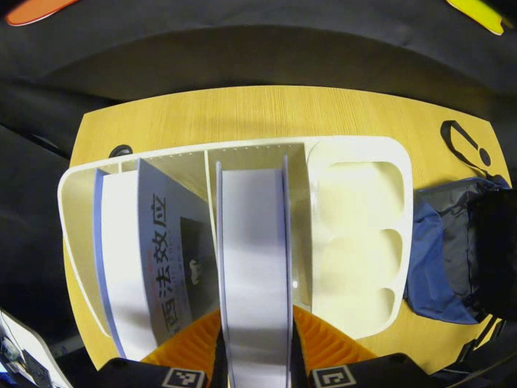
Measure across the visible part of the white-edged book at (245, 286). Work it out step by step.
True span ≈ 3.7 cm
Opposite edges: (220, 288), (291, 285)
Span in pixels = √((291 − 220)² + (288 − 285)²) = 71 px
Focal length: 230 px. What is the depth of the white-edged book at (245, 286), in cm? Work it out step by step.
Distance from the camera = focal length × true span / span in pixels = 230 × 3.7 / 71 = 12.0 cm
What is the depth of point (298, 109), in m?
0.379
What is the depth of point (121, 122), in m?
0.376
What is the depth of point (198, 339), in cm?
9.8
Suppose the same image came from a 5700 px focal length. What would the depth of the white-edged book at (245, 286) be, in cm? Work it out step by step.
Distance from the camera = focal length × true span / span in pixels = 5700 × 3.7 / 71 = 297.0 cm
